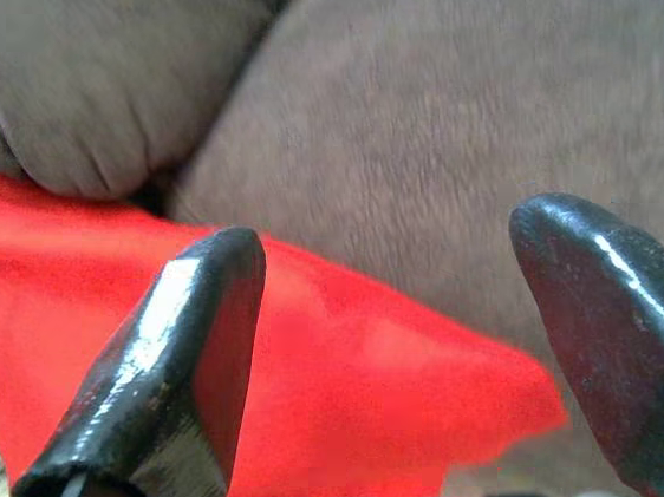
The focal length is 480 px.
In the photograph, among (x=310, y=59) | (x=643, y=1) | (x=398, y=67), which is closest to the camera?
(x=643, y=1)

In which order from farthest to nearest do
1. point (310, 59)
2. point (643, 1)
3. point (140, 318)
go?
point (310, 59) > point (643, 1) > point (140, 318)

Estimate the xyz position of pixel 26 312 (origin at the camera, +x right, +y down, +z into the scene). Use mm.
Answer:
(-134, 28, 214)

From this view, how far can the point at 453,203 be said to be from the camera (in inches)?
7.40

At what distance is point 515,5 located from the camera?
8.18 inches

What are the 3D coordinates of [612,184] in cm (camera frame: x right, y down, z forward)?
(9.5, -2.2, 15.9)

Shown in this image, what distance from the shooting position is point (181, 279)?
7.1 cm

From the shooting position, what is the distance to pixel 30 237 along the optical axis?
21.6 cm

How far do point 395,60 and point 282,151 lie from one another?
7.1 cm

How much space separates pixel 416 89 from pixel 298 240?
0.087 metres

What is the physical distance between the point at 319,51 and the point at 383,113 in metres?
0.066

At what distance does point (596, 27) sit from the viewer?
7.28 inches

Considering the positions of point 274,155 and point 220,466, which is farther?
point 274,155

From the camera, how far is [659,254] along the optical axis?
6.8 cm

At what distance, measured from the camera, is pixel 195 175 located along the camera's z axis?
273 millimetres

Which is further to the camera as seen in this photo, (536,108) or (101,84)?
(101,84)

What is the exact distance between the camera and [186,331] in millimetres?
63

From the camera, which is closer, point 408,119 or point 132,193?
point 408,119

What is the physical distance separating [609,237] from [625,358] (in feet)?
0.059

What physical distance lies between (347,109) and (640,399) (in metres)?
0.194

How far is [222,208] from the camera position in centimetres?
25.5

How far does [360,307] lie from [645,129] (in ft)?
0.380

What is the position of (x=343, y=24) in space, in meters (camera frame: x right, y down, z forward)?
(0.006, -0.121, 0.259)
